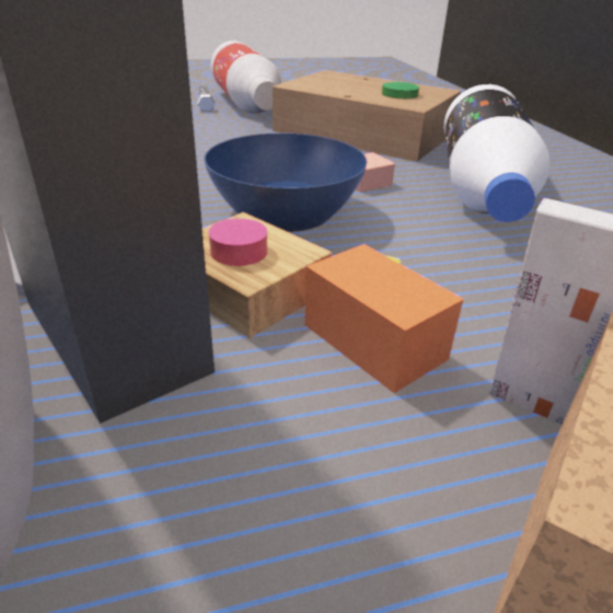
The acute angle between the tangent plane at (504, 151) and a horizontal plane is 32°.
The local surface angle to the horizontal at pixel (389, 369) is 90°.
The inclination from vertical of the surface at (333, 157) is 23°.
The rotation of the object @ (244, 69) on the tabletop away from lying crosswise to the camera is 71°.
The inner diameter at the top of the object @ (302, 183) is 114 millimetres.
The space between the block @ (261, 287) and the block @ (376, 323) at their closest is 12 millimetres.
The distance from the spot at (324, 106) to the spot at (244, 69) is 124 millimetres.
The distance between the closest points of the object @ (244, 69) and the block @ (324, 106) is 8 millimetres.
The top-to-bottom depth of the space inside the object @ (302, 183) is 34 millimetres.
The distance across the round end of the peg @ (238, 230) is 32 millimetres.
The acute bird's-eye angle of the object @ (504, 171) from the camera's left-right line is 80°.
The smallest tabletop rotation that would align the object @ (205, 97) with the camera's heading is 13°.
